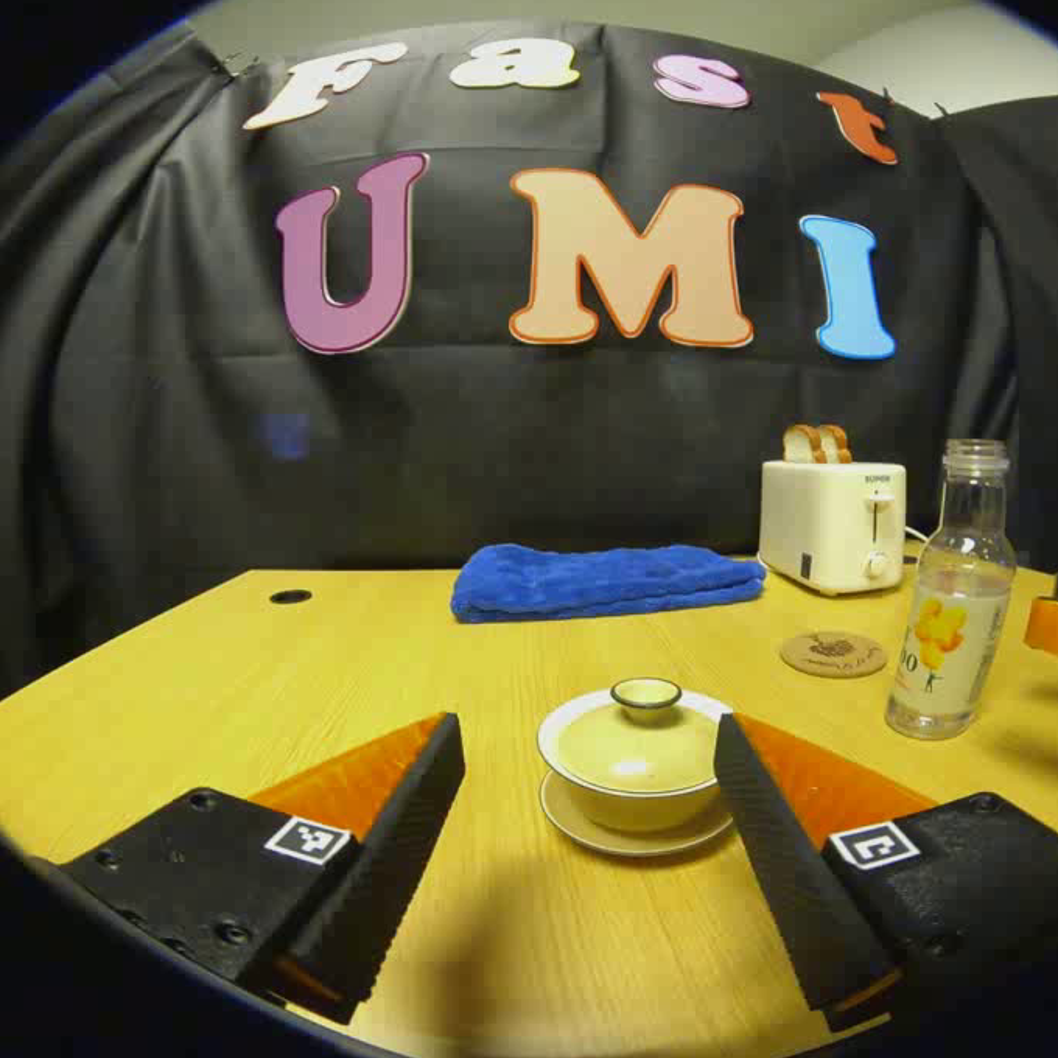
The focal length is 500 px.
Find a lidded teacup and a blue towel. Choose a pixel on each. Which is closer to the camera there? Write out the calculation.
Lidded teacup: pixel (634, 758), depth ≈ 16.5 cm
Blue towel: pixel (604, 579), depth ≈ 56.9 cm
Comparison: 16.5 < 56.9
Closer: lidded teacup
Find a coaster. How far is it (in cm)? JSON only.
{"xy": [833, 654], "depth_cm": 36.3}
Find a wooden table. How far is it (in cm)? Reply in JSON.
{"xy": [254, 688], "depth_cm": 30.0}
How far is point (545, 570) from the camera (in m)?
0.617
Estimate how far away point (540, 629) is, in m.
0.488
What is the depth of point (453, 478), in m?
0.675
